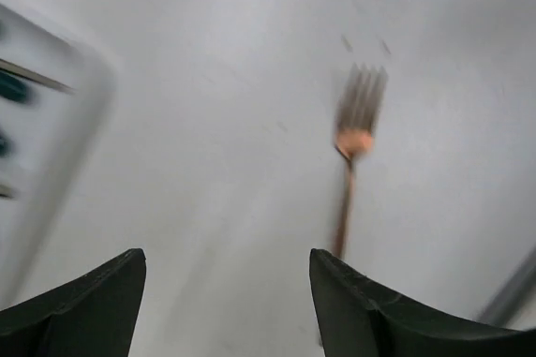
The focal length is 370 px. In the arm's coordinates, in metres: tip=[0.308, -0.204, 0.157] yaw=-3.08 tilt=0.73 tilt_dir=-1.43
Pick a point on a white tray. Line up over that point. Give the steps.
White tray: at (52, 129)
Going straight down, the gripper lands at: (244, 209)
Gap right in the image ~ -0.140 m
Gap up in the image ~ 0.062 m
Image right, in the arm's axes = (cos(yaw), sin(yaw)) = (cos(-3.08), sin(-3.08)) = (-0.998, -0.062)
Image up, in the arm's axes = (-sin(yaw), cos(yaw)) = (0.062, -0.998)
Move = gap right * image right + gap up * image up = -0.140 * (-0.998, -0.062) + 0.062 * (0.062, -0.998) = (0.144, -0.053) m
Goal = tip + move = (0.308, -0.204) + (0.144, -0.053) = (0.452, -0.257) m
Distance to move = sqrt(0.144**2 + (-0.053)**2) = 0.153 m
Already lined up (within 0.02 m)? 0.153 >= 0.02, so no
